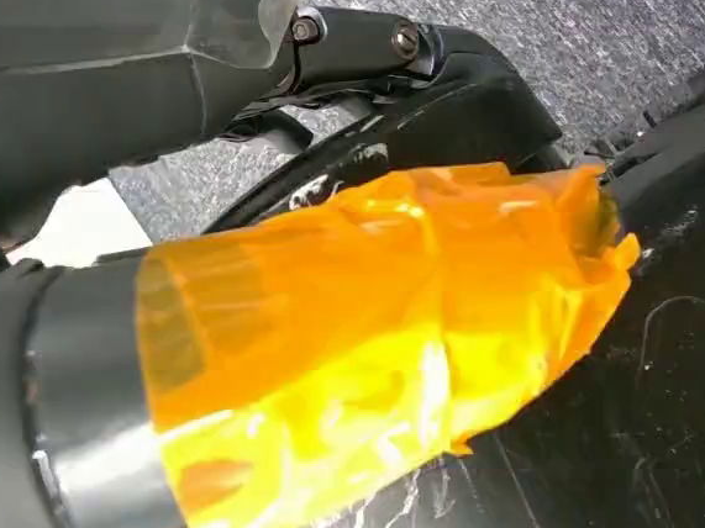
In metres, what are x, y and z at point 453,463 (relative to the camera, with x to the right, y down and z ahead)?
(0.006, 0.012, 0.033)

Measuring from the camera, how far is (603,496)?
0.109 feet

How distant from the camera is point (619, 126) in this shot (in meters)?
0.15

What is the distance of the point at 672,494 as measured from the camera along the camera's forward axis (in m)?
0.03

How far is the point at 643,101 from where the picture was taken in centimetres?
14.4

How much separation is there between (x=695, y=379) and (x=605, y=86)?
0.14m

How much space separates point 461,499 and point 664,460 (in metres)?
0.01

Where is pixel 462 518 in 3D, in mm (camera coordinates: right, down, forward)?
(7, 16, 32)

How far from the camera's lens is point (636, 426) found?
0.114 feet

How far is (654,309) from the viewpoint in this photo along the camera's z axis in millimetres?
37

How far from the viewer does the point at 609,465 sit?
1.33 inches

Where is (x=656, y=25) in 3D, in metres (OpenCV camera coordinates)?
(0.081, -0.064, 0.137)

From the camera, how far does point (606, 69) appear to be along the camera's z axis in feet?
0.48

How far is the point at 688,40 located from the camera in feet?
0.44
